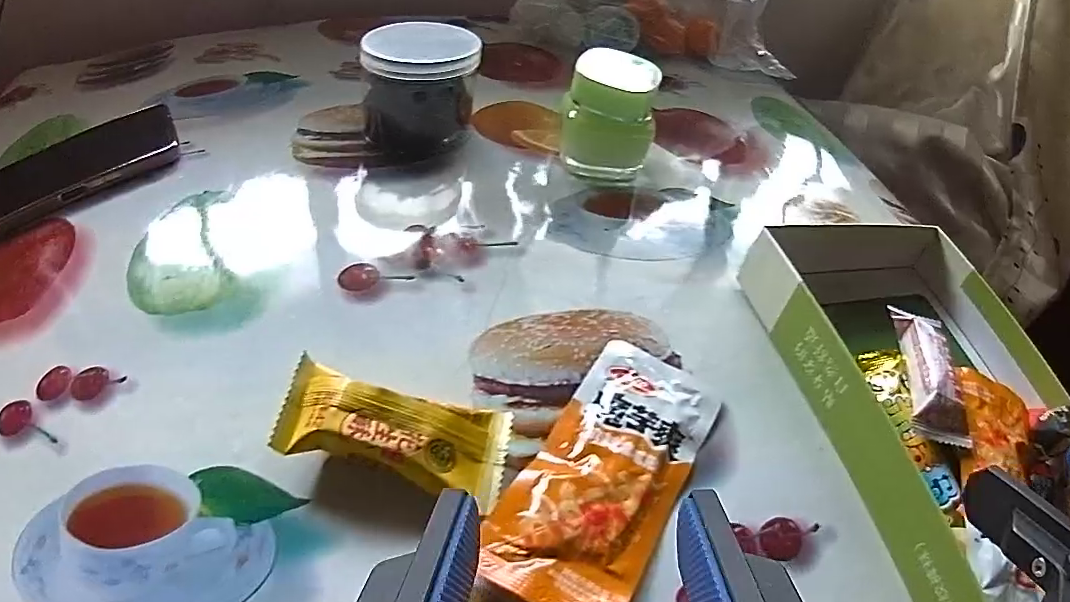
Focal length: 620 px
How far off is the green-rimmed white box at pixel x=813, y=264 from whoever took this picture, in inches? The camera is 12.2 in from the green-rimmed white box at pixel x=813, y=264.
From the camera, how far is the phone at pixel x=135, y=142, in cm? Looks like 28.8 cm.
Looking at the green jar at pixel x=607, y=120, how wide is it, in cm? It's about 5.2 cm across.
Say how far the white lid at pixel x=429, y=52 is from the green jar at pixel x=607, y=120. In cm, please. That's roughly 10.5 cm.
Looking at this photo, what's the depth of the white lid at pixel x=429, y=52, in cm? Roughly 30.1 cm.
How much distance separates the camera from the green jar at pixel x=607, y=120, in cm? That's 31.9 cm.
